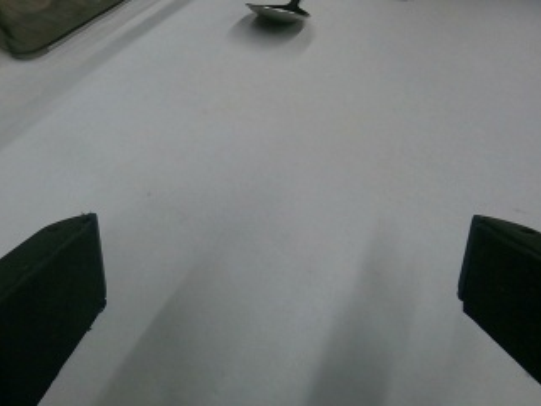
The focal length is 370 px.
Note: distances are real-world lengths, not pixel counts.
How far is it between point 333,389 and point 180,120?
0.124m

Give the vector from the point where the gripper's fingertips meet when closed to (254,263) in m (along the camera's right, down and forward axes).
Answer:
(-0.009, 0.014, 0.017)

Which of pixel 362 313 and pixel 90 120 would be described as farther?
pixel 90 120

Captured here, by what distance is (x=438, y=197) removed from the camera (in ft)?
0.524

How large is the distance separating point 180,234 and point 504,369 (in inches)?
4.60

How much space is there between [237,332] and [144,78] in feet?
0.433

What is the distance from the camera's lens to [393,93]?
19.6 cm

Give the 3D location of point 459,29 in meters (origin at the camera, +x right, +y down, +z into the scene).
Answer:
(0.121, -0.112, 0.242)

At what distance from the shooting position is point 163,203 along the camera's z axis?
140 mm

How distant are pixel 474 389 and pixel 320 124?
11.9 centimetres

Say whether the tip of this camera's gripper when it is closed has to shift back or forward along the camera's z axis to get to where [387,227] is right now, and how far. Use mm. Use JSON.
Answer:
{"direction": "forward", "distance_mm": 33}

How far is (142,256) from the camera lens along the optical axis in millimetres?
127

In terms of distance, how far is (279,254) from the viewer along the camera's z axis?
134 millimetres

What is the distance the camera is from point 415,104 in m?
0.194

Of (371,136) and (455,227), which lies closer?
(455,227)

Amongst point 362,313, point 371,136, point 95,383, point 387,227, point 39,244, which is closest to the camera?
point 39,244

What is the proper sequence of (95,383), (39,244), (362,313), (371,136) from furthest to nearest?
(371,136), (362,313), (95,383), (39,244)

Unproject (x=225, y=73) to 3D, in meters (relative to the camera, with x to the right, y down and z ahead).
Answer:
(-0.024, -0.067, 0.189)

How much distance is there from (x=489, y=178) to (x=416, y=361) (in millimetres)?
95

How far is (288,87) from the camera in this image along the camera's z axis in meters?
0.189

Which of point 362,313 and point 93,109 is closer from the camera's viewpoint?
point 362,313

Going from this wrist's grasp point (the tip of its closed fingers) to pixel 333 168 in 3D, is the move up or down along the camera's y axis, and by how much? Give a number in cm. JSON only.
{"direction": "up", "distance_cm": 2.2}

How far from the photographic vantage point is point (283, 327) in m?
0.120

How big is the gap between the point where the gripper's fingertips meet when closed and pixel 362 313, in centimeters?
4.3

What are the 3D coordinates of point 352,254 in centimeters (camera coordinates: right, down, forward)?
(3.0, 1.9, 13.8)

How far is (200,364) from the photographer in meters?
0.110

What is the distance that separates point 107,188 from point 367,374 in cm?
11.4
